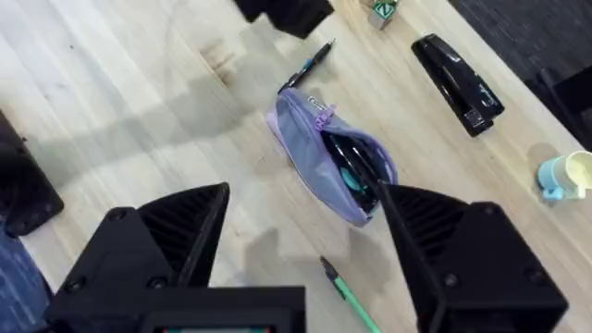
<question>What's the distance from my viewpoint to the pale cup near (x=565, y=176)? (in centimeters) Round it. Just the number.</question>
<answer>48</answer>
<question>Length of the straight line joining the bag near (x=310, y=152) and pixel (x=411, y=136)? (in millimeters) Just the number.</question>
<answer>194</answer>
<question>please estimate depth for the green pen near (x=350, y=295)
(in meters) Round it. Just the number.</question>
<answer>0.48</answer>
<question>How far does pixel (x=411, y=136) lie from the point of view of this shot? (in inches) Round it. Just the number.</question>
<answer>21</answer>
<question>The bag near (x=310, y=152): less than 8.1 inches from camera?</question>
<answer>no</answer>
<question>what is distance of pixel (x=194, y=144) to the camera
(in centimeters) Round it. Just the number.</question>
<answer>51</answer>
